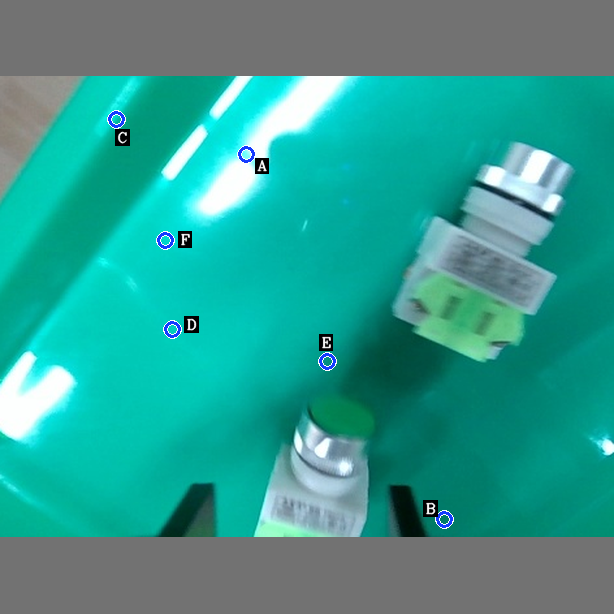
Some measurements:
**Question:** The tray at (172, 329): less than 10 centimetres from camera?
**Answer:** Nope

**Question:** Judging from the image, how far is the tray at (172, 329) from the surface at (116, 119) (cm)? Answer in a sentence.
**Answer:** It's about 7.8 centimetres.

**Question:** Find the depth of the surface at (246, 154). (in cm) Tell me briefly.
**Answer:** 17.1 centimetres.

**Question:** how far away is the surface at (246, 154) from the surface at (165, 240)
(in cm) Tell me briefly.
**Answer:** approx 4.2 centimetres

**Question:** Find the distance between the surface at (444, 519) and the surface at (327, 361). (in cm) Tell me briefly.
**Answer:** approx 9.0 centimetres

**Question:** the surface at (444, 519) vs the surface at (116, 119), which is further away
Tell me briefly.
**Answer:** The surface at (444, 519), I'd say.

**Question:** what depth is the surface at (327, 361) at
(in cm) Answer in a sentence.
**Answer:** The surface at (327, 361) sits about 19.4 centimetres away.

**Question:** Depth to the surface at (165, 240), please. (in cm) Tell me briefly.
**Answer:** Around 18.3 centimetres.

